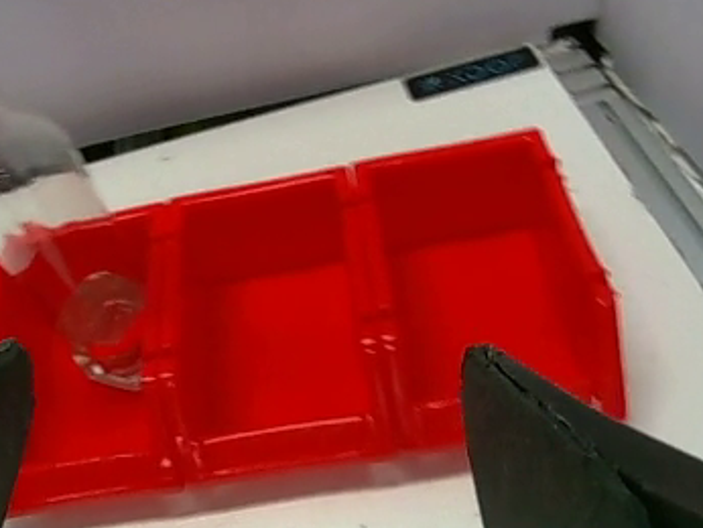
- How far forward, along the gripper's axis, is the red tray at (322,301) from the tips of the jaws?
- approximately 24.2 cm
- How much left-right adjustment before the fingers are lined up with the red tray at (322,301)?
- 3.3 cm right
